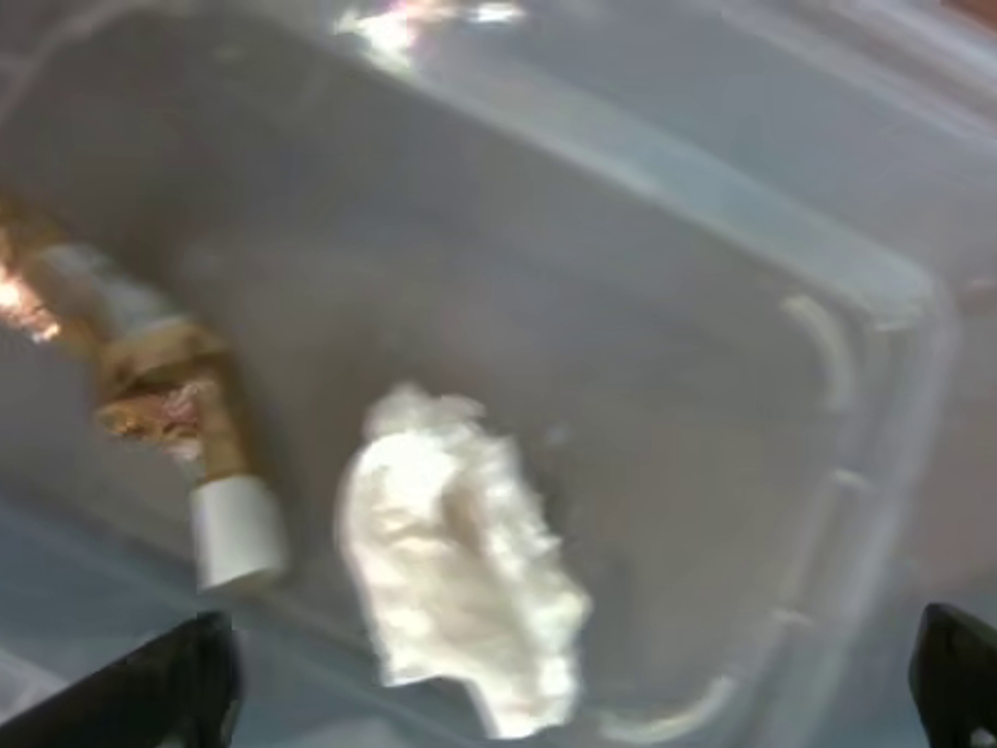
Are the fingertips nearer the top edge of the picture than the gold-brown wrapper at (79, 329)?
nope
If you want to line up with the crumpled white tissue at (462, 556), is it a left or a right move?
left
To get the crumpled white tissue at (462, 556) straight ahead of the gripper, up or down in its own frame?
down
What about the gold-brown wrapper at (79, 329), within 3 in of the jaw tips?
nope
